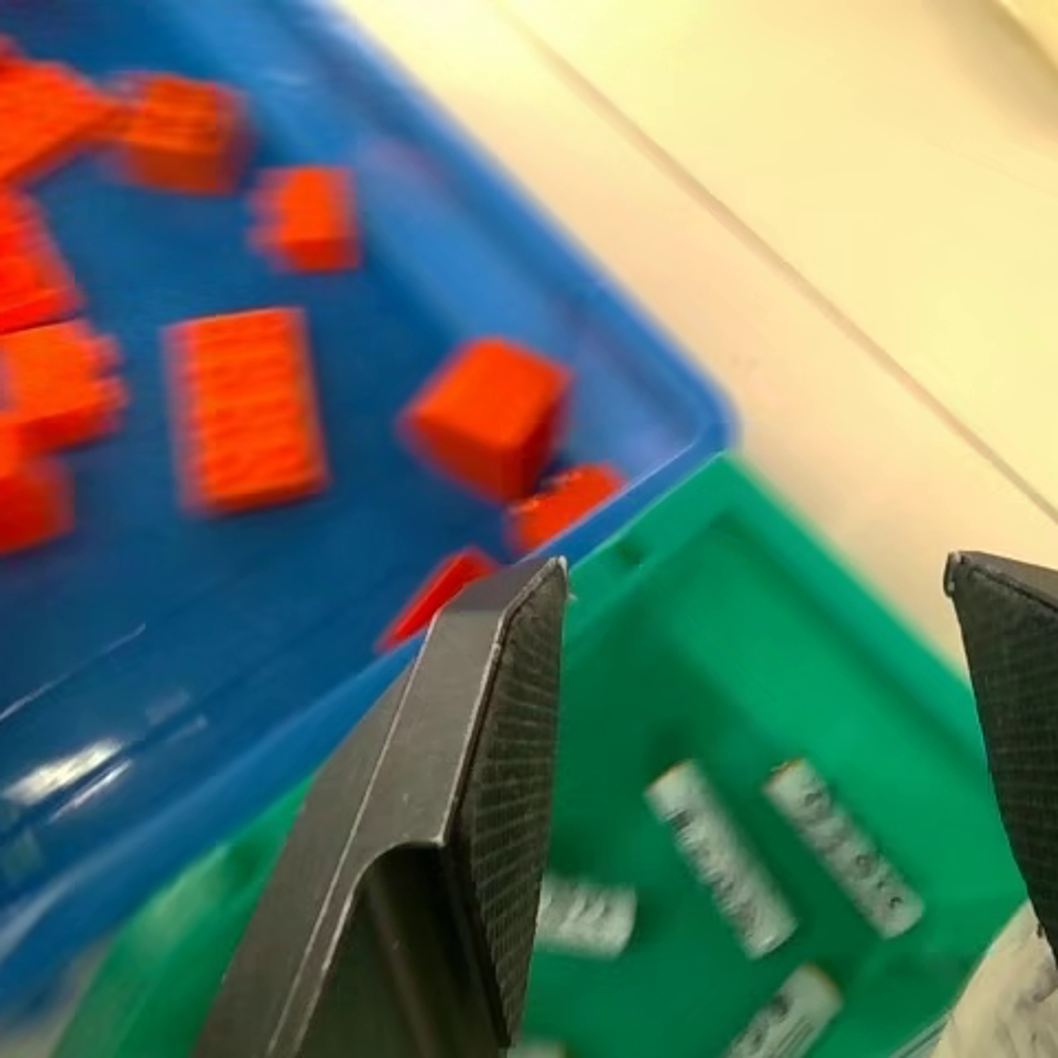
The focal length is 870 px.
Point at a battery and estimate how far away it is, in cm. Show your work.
Position in the image: (679, 794)
Edge pixels: (666, 773), (777, 945)
Span in pixels = √((777 − 666)² + (945 − 773)²) = 205 px
True span ≈ 4.8 cm
Depth = focal length × true span ÷ span in pixels = 870 × 4.8 ÷ 205 = 20.4 cm
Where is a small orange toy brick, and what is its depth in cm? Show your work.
Position in the image: (490, 417)
Edge pixels: (454, 475), (527, 349)
Span in pixels = √((527 − 454)² + (475 − 349)²) = 146 px
True span ≈ 4.0 cm
Depth = focal length × true span ÷ span in pixels = 870 × 4.0 ÷ 146 = 23.8 cm
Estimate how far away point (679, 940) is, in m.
0.205
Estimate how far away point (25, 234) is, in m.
0.263
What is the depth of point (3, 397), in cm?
23.4
